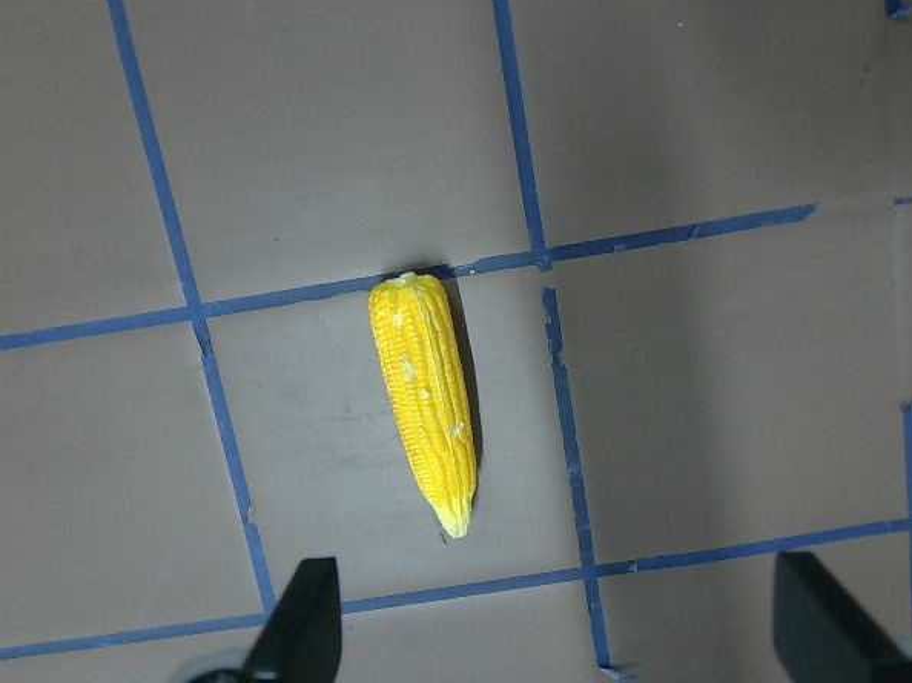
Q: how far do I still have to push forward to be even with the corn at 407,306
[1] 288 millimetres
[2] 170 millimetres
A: 1
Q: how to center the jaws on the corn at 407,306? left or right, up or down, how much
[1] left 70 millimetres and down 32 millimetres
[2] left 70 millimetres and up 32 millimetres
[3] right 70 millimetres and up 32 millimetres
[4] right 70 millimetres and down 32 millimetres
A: 2
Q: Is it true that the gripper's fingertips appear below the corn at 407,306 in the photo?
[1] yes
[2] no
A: 1
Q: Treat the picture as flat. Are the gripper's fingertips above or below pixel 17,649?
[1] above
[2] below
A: 1
